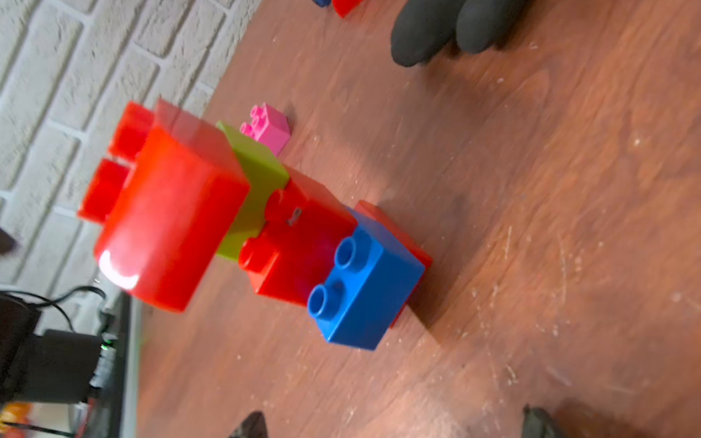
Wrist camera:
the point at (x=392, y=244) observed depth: 0.117 metres.
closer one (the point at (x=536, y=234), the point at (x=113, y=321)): The point at (x=536, y=234).
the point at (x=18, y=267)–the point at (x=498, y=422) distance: 0.781 metres.
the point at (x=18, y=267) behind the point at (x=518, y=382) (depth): 0.557 metres.
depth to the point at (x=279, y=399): 0.180 metres.
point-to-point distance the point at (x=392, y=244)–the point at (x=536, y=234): 0.044 metres.
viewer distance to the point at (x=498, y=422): 0.096 metres.
